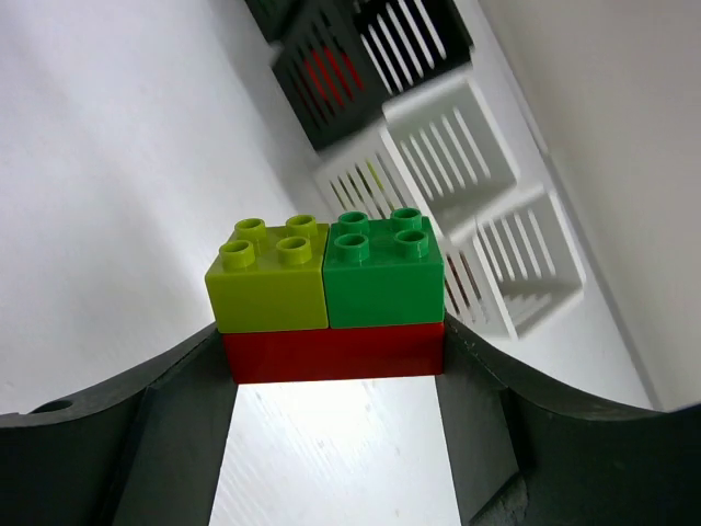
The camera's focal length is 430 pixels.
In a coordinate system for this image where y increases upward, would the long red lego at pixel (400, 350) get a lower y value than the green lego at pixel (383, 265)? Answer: yes
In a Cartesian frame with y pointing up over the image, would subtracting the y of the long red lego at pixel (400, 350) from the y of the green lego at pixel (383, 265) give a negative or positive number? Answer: positive
